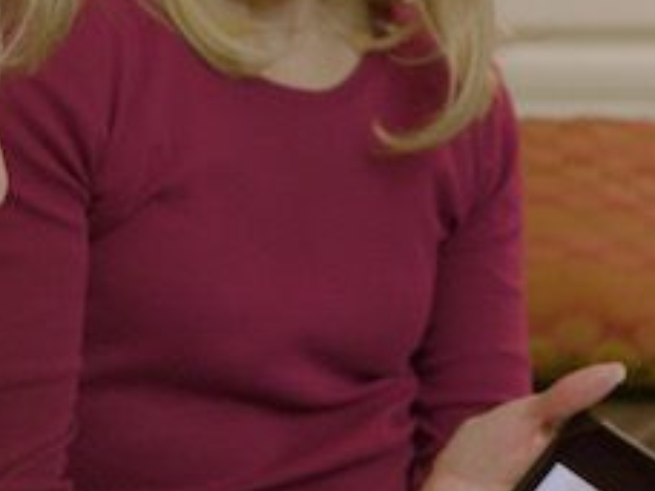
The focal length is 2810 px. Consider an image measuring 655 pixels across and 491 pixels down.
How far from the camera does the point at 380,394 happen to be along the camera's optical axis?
1663 millimetres

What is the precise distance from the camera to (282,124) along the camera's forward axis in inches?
63.4

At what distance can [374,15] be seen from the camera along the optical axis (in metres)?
1.72

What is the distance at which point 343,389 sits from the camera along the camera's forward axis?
1630mm

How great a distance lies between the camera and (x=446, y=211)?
1.71 meters

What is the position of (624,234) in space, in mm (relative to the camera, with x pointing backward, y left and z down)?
(-2562, -271, -10)

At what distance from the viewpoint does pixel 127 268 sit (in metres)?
1.55

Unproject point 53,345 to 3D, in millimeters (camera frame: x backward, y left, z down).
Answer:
(-1489, 145, 53)

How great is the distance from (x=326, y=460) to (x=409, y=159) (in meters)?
0.19

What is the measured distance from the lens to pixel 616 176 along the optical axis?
262cm

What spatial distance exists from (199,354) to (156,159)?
0.11m

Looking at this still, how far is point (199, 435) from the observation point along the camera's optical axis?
1579 mm

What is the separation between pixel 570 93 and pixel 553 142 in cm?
87

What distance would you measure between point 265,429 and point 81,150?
0.65ft

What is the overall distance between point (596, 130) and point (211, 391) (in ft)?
3.79

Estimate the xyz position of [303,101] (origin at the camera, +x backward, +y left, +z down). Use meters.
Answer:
(-1.62, 0.01, -0.08)

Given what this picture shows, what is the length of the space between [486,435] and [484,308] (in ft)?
0.36

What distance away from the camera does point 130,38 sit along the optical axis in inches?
61.5
